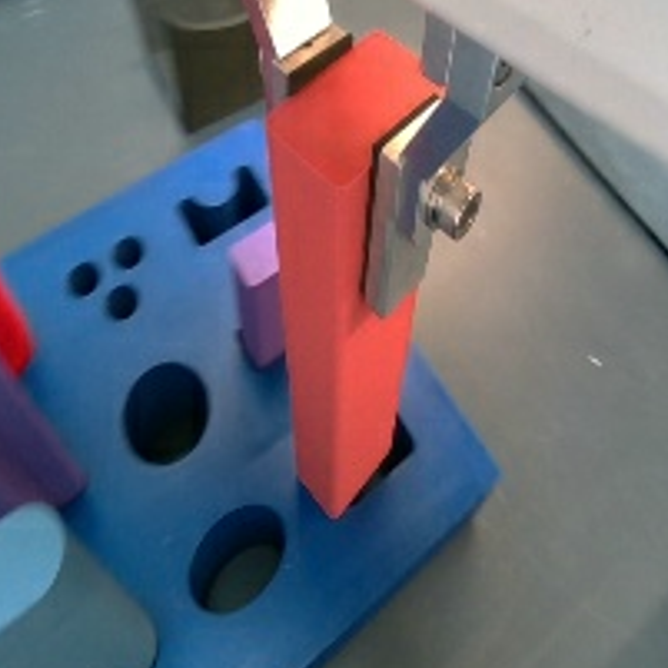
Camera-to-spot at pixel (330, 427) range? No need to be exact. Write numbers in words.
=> Nineteen centimetres.
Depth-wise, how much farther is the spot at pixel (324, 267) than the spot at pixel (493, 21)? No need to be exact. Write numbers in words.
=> Seven centimetres.
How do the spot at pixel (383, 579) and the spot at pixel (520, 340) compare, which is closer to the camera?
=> The spot at pixel (383, 579).
